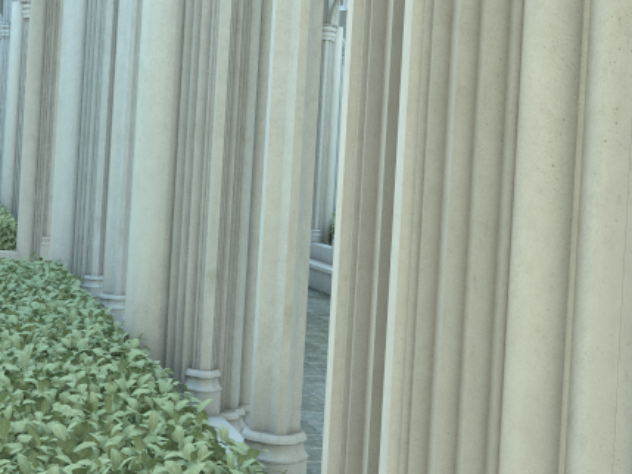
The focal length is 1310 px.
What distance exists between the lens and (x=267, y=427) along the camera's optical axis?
16.4 feet

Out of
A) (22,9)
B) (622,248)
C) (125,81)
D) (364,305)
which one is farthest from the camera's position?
(22,9)

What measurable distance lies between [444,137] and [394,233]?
0.76 feet

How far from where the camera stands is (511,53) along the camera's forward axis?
2.70 metres

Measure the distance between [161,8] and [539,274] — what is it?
13.3ft

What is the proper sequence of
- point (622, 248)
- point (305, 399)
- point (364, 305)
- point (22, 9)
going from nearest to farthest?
point (622, 248), point (364, 305), point (305, 399), point (22, 9)

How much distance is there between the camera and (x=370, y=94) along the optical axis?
315 centimetres

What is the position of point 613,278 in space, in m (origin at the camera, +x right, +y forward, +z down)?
(0.57, 2.61, 0.08)

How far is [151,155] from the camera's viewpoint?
6401 mm

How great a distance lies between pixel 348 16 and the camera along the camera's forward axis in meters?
3.19

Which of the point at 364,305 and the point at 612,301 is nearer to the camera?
the point at 612,301

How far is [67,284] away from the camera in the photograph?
29.7ft

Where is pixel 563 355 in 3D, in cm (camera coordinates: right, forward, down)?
(49, 269, 23)

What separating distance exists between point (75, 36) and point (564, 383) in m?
8.67

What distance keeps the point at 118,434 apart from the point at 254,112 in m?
2.62

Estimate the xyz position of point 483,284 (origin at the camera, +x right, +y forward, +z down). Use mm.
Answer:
(342, 2741, 96)

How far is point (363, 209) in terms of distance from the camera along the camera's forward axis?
317 centimetres

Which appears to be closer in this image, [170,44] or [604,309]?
[604,309]

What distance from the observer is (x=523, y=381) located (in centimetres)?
269

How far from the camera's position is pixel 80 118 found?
10807mm

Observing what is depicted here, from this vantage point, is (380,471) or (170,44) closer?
(380,471)

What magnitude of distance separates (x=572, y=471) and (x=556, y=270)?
40cm

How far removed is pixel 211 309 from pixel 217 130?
0.87 meters
